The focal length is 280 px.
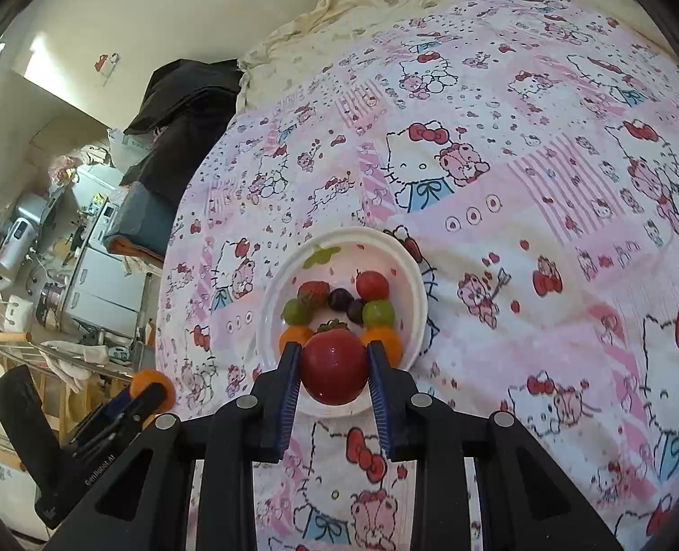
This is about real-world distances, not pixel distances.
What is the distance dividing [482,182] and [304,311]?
228 mm

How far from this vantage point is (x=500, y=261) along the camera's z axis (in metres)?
0.198

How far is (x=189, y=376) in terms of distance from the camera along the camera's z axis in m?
0.379

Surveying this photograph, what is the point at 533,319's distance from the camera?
17.4cm

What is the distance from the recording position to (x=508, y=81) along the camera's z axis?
24.1cm

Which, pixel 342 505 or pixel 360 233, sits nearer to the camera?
pixel 342 505

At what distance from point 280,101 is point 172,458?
0.833m

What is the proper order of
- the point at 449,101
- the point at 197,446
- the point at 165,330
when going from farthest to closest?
the point at 165,330
the point at 449,101
the point at 197,446

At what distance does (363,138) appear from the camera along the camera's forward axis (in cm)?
36.1

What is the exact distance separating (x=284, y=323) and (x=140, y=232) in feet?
1.467

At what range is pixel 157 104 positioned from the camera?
828 mm

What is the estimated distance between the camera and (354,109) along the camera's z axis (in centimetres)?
39.7

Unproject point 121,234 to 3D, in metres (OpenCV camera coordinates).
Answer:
(-0.470, -0.091, 0.460)

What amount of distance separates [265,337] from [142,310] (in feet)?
8.501

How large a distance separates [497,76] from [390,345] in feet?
1.206

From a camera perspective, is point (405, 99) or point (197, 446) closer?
point (197, 446)

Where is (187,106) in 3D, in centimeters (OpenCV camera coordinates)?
(-60.6, -68.4, 84.0)

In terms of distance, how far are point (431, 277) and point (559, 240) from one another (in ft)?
0.401

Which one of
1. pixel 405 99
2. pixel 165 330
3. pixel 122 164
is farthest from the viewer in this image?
pixel 122 164

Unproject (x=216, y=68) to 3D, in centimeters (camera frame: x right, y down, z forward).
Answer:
(-57.3, -98.2, 94.0)

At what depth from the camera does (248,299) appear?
360mm

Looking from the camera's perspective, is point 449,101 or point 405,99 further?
point 405,99

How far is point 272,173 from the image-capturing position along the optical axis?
1.534 feet
